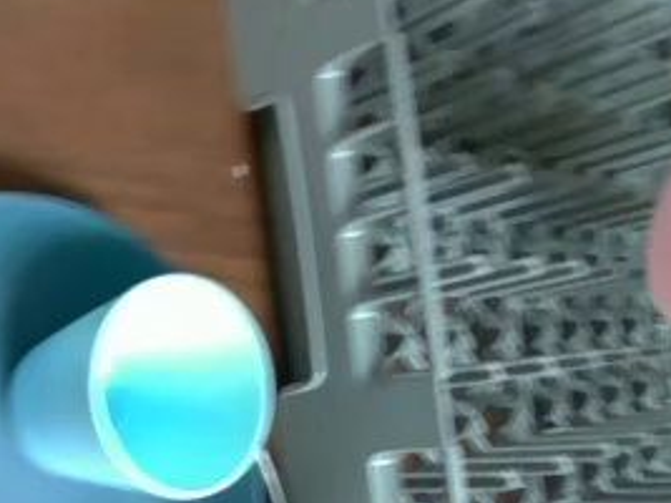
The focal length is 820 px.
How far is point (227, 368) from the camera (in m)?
0.307
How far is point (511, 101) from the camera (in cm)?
57.5
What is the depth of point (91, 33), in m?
0.387
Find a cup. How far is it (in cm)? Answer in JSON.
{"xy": [141, 391], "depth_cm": 32.7}
